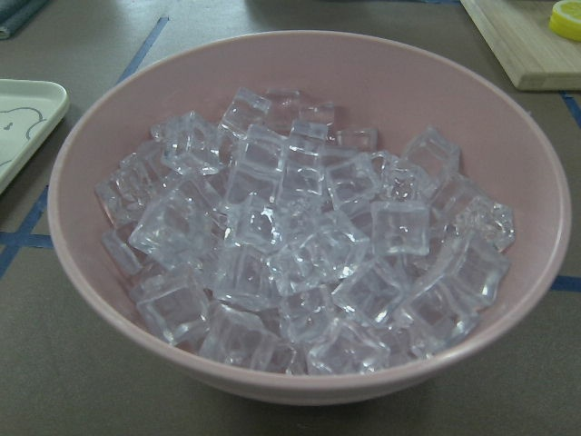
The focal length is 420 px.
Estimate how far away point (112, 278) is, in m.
0.16
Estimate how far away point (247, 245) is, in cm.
18.6
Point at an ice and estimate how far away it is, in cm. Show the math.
Pixel: (412, 224)
Opposite edges: (372, 228), (428, 227)
Size in the image = √((428 − 372)² + (228 − 227)²) = 56 px
Actual size ≈ 2.4 cm
Distance from the camera = focal length × actual size / size in the image = 420 × 2.4 / 56 = 18.0 cm
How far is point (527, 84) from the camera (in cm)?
37.1
